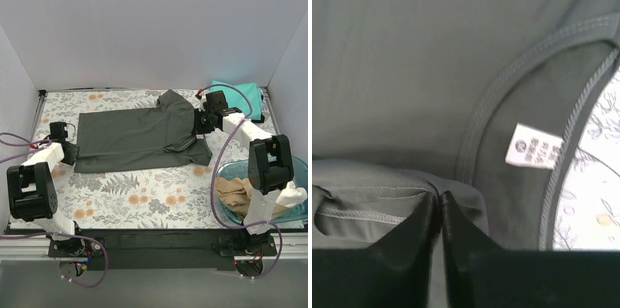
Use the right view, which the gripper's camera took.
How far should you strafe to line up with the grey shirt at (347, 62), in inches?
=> 2.6 inches to the left, more or less.
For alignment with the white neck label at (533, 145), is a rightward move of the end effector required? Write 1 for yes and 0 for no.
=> 1
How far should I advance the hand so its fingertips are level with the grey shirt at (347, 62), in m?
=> I'd say 0.112 metres.
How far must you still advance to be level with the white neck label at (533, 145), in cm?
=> About 5.4 centimetres along the axis.
